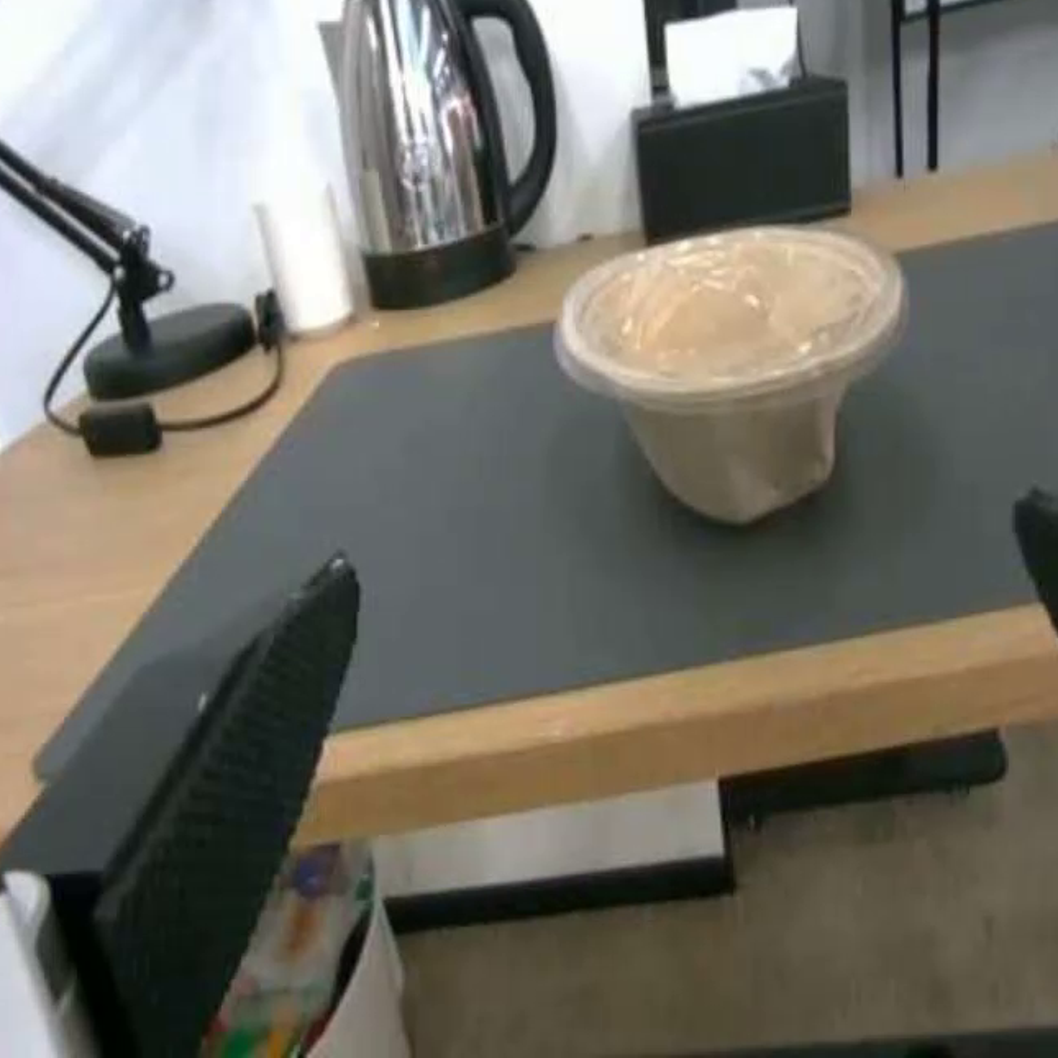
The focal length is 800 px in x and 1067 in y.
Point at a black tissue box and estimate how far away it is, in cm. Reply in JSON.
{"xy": [760, 158], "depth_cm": 73.5}
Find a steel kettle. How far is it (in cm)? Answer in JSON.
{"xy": [437, 202], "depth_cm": 72.1}
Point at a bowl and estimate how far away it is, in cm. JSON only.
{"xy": [743, 399], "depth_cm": 27.3}
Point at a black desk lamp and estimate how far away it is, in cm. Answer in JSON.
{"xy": [169, 350], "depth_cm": 67.6}
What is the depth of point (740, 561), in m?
0.32
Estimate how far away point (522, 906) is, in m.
1.29
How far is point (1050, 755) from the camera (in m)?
1.38
